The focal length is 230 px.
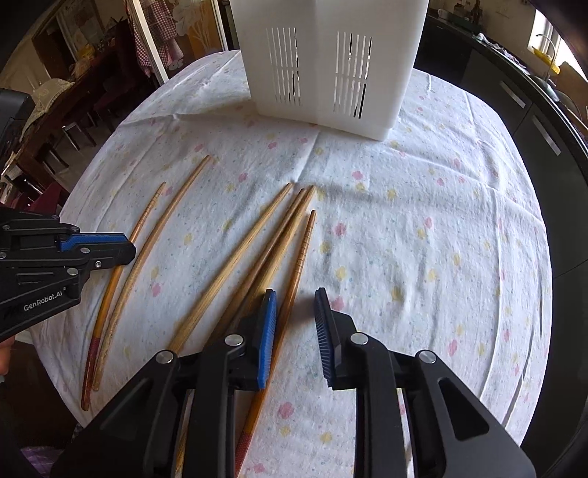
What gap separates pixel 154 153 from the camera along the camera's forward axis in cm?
19.3

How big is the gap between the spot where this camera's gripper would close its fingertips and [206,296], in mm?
54

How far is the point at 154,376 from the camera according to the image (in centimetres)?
5.5

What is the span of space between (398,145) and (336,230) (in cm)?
10.9

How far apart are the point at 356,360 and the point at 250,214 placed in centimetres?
11.6

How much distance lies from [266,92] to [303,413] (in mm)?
246

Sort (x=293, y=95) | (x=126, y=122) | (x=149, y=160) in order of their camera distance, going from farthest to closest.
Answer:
(x=126, y=122)
(x=149, y=160)
(x=293, y=95)

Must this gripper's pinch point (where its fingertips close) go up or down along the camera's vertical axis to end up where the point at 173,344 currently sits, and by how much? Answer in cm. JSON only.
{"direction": "down", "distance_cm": 2.8}

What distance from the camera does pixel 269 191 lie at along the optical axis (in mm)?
160

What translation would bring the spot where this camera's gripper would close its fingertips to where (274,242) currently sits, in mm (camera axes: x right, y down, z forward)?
(-12, -36, 13)

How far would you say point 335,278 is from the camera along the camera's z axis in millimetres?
133

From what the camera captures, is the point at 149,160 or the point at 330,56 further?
the point at 149,160

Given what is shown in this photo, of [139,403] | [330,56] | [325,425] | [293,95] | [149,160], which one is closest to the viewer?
[139,403]

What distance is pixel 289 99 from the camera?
173mm

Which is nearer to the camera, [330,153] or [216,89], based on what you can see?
[330,153]

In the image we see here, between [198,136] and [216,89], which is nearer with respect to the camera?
[198,136]

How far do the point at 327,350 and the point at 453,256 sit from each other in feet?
0.40

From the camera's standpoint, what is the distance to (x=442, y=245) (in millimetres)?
137

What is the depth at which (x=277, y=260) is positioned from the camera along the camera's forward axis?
0.14 m

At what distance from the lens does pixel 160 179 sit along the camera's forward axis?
0.17 meters

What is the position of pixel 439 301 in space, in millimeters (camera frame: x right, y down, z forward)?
(96, 38, 122)

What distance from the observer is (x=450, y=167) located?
0.16 metres

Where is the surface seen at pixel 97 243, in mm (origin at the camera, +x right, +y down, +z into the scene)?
(-128, 0, 108)

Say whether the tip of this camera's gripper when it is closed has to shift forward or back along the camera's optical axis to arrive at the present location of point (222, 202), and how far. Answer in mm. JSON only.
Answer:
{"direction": "forward", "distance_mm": 31}

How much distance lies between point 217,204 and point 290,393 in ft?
0.45

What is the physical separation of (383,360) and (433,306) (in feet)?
0.27

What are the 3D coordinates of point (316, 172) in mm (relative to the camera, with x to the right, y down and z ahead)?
(19, -53, 165)
